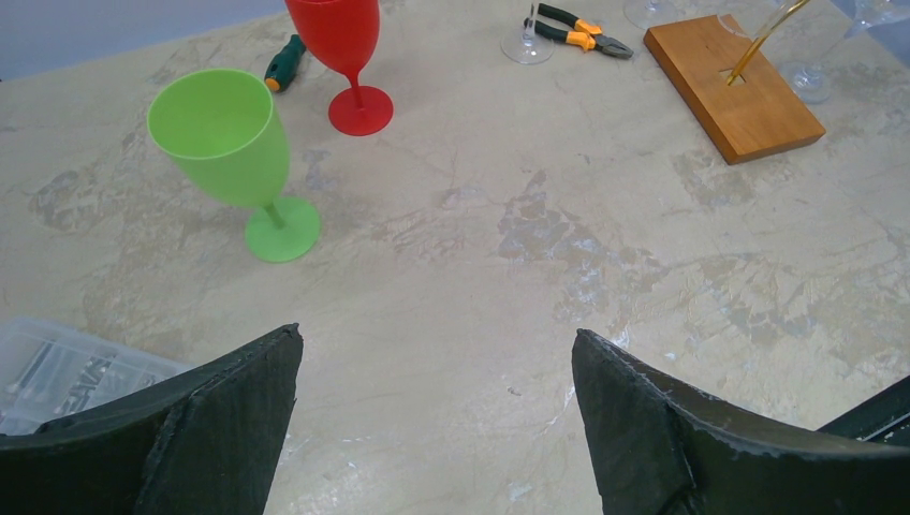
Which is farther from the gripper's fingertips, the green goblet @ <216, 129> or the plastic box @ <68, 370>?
plastic box

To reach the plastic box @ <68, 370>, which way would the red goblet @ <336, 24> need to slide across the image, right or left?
left

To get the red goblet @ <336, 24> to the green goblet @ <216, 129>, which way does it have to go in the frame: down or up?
down

